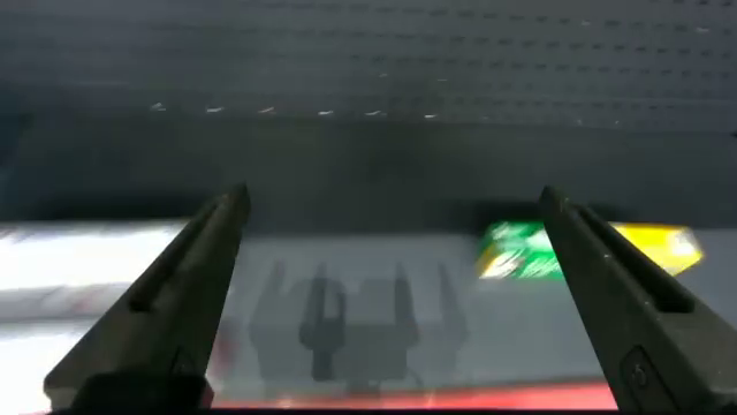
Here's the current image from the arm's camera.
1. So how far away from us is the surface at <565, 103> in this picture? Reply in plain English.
Measured from the camera, the surface at <565, 103> is 44.2 centimetres away.
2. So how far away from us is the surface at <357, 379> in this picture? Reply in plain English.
Measured from the camera, the surface at <357, 379> is 28.1 centimetres away.
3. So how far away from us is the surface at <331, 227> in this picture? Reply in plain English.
Measured from the camera, the surface at <331, 227> is 36.0 centimetres away.
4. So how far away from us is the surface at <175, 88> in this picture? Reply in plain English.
Measured from the camera, the surface at <175, 88> is 38.2 centimetres away.
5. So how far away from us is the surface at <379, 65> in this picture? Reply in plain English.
Measured from the camera, the surface at <379, 65> is 38.4 centimetres away.
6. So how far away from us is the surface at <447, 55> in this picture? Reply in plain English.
Measured from the camera, the surface at <447, 55> is 38.2 centimetres away.
